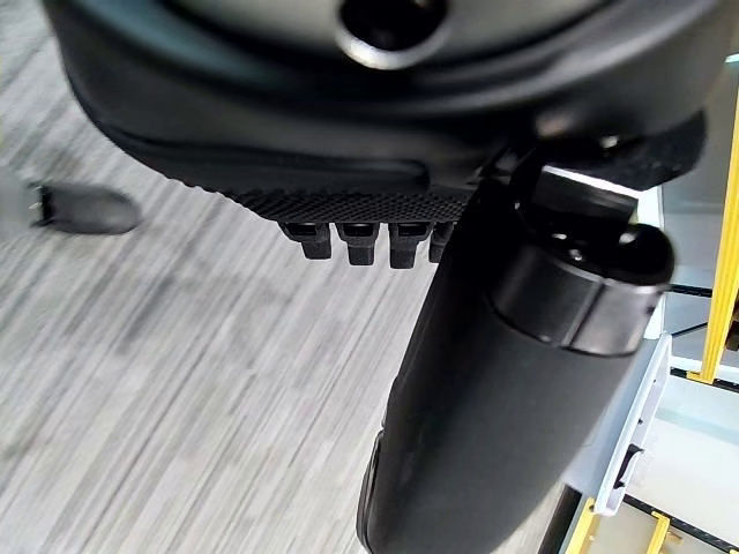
Quick one: depth of the spot at pixel (226,487), in centimeters? Roughly is fine.
Around 68 cm.

What distance separates the spot at pixel (361,313) from the spot at pixel (149,431), in centimeters? Roughly is fine.
Around 45 cm.

What's the z-distance of the spot at pixel (126,210) from the camera, in centimeters? Roughly is fine.
Around 48 cm.

Which is the far one, the spot at pixel (136,174) or the spot at pixel (149,431)?
The spot at pixel (149,431).

What's the camera depth reading for the spot at pixel (49,427), in centimeters? Roughly is fine.
Around 48 cm.

what is distance between the spot at pixel (136,174) and the spot at pixel (226,487)
I need it in centimeters. Roughly is fine.
Around 58 cm.

